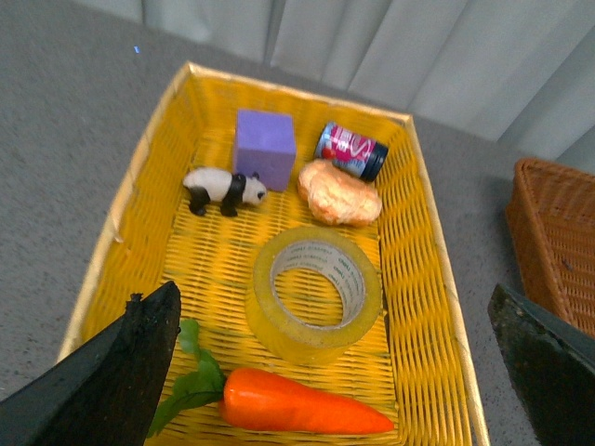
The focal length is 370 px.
**How wide must the gripper open to fit around the tape?**
A gripper closing on the tape needs an opening of about 118 mm.

**Camera distance of the yellow basket?**
From the viewpoint of this photo, the yellow basket is 319 mm away.

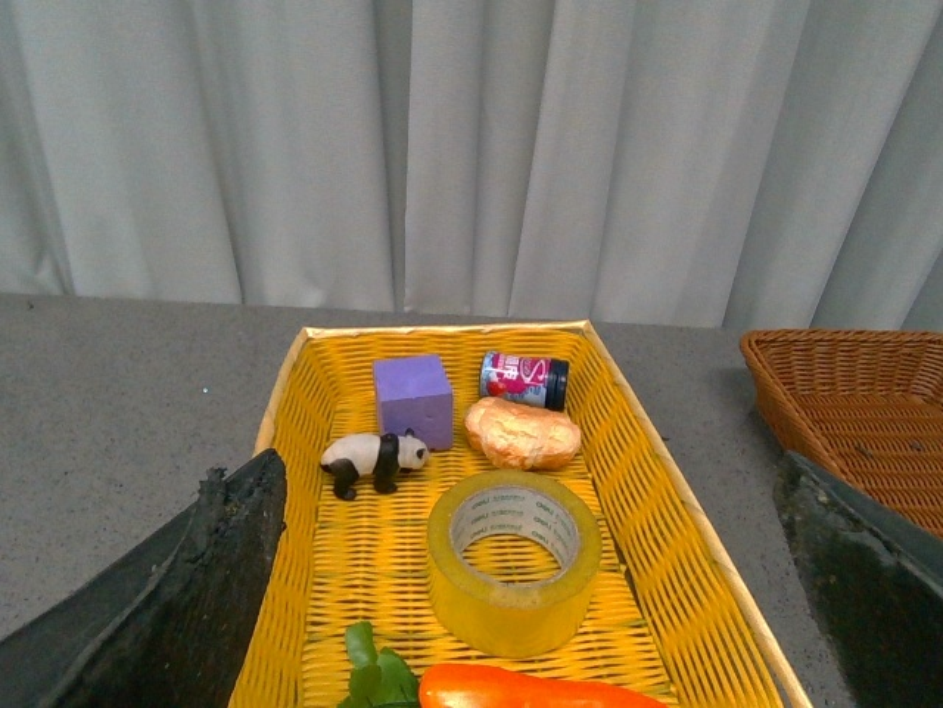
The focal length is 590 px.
**Camera distance of the tape?**
From the viewpoint of this photo, the tape is 329 mm away.

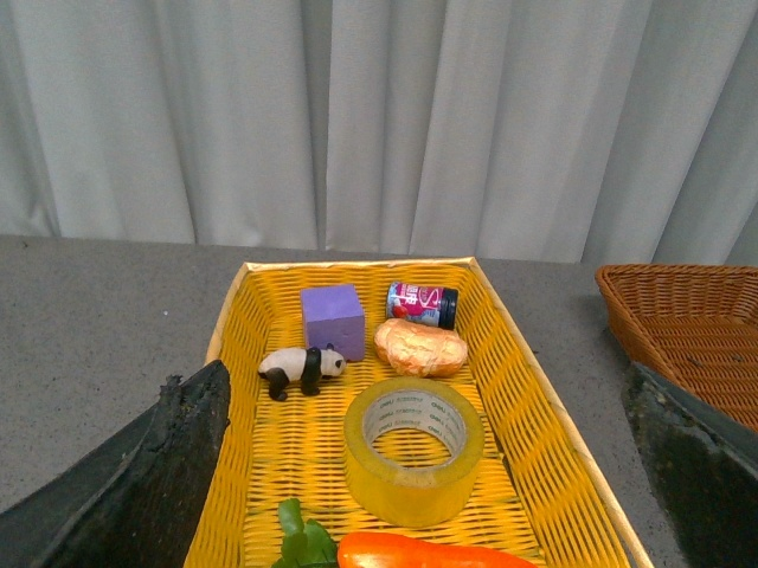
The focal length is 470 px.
**Camera distance of the tape?**
From the viewpoint of this photo, the tape is 330 mm away.

